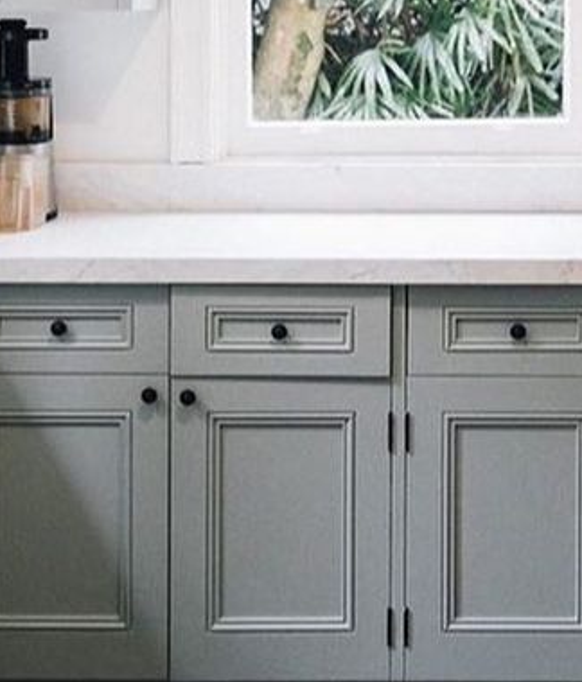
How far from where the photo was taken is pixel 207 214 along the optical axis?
12.2ft

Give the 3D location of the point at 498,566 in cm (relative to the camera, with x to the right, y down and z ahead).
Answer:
(38, 41, 316)

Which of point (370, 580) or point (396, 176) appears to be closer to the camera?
point (370, 580)

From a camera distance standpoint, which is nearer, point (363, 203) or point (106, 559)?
point (106, 559)

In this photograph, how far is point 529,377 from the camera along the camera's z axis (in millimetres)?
3108

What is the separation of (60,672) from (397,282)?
95cm

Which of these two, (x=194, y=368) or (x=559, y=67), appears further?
(x=559, y=67)

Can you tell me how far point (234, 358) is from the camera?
314cm

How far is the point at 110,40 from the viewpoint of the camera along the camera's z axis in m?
3.76

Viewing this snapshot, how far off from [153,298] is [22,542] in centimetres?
51

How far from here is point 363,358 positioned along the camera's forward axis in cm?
311

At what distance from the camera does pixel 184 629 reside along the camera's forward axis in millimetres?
3187

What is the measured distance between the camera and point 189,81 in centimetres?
375

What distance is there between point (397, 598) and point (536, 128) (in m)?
1.19

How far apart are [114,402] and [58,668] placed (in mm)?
501

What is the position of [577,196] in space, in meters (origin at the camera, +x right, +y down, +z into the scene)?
(0.62, -0.31, 3.71)

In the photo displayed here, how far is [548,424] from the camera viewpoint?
312 cm

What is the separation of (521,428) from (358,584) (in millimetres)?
413

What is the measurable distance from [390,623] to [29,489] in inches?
27.6

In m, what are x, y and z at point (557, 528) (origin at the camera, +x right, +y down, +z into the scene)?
(0.49, 0.34, 3.14)

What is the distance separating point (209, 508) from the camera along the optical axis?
317 centimetres
